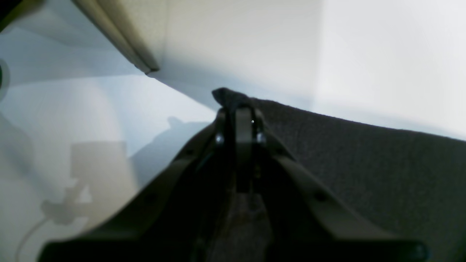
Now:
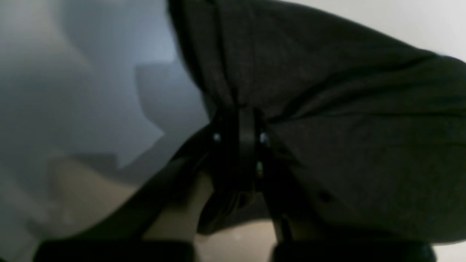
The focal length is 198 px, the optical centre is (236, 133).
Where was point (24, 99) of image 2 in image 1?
out of view
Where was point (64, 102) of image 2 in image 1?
out of view
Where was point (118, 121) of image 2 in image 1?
out of view
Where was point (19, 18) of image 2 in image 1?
out of view
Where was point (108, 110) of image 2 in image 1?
out of view
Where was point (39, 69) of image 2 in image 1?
out of view
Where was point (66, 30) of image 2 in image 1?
out of view
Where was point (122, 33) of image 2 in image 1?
out of view
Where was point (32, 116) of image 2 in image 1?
out of view
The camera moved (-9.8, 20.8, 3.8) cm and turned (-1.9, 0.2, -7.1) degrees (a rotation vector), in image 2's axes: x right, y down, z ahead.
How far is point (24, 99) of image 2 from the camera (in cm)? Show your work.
Match in image 1: out of view, so can't triangulate
Depth by eye ≈ 15.2 cm
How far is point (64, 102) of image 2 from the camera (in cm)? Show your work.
Match in image 1: out of view, so can't triangulate
Depth by eye ≈ 15.5 cm
